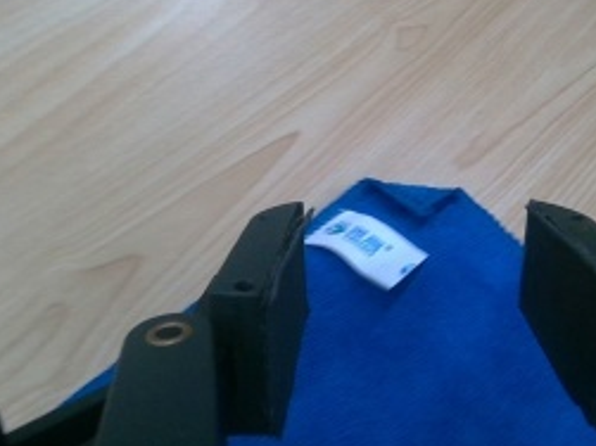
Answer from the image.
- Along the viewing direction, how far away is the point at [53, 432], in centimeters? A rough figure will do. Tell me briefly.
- Its depth is about 7 cm.
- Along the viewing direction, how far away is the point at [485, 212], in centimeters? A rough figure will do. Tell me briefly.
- Its depth is about 18 cm.
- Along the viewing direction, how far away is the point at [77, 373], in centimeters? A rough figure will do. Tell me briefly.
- Its depth is about 16 cm.
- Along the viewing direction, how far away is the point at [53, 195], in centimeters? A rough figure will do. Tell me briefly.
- Its depth is about 19 cm.
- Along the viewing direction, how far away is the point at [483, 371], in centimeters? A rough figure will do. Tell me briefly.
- Its depth is about 16 cm.
